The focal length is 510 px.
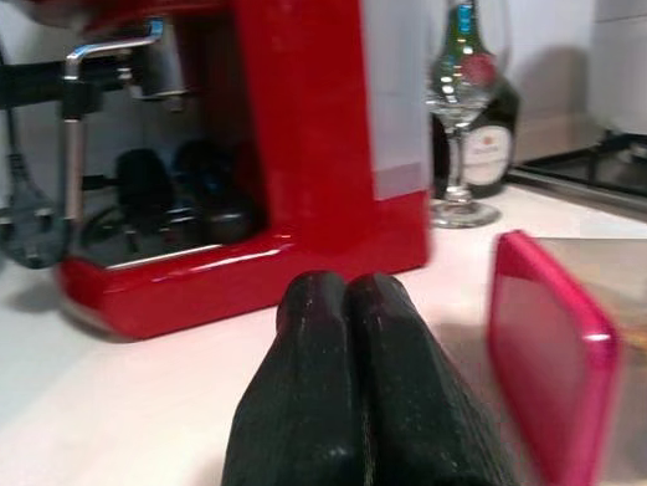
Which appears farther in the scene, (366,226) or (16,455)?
(366,226)

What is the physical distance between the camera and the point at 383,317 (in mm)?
79

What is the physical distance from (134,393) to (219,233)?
105 mm

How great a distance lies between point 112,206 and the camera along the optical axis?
1.405 feet

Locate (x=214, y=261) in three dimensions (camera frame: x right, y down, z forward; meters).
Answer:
(-0.064, 0.011, 0.289)

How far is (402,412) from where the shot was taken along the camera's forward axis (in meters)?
0.06

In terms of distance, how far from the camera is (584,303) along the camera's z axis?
0.463ft

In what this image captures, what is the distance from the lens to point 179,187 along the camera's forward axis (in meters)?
0.43

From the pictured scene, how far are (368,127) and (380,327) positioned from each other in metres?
0.23

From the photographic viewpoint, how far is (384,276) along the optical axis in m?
0.10

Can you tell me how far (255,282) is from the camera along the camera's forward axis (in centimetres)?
29.8

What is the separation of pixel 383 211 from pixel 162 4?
17.0cm

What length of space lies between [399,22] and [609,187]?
247mm

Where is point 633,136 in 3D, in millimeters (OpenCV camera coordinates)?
(271, -93, 448)

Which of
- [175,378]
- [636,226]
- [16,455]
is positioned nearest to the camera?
[16,455]

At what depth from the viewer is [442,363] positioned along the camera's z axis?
2.77 inches

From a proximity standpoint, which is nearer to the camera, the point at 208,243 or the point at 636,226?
the point at 208,243

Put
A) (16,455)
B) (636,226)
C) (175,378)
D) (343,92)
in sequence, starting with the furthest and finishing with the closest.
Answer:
(636,226) → (343,92) → (175,378) → (16,455)

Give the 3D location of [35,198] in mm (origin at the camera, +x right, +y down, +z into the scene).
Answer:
(-175, -27, 297)

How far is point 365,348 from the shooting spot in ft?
0.24

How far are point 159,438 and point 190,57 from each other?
0.23m

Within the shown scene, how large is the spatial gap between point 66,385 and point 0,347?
7.8cm

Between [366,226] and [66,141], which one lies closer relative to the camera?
[66,141]
